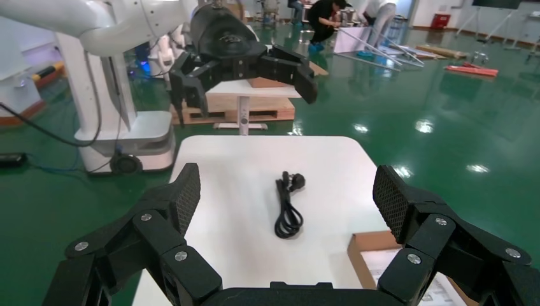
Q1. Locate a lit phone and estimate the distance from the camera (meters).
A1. I can't spot any lit phone.

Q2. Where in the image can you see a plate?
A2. This image doesn't seem to have a plate in it.

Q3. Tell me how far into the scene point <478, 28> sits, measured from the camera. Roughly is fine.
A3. 5.7m

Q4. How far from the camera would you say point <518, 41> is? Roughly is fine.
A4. 5.2m

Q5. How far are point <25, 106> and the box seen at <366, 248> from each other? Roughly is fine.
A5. 3.1m

